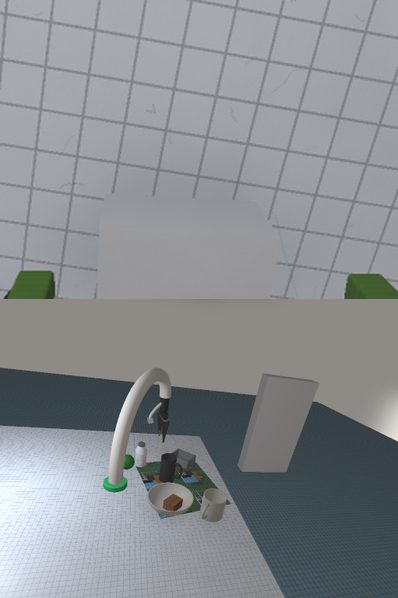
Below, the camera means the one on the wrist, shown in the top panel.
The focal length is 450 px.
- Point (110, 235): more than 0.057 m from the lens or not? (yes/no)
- Yes.
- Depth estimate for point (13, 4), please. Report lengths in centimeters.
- 14 cm.
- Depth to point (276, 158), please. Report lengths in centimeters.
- 17 cm.
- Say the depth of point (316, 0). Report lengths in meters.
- 0.16 m.
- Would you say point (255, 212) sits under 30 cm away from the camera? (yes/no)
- Yes.
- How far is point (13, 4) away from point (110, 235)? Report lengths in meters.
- 0.08 m.
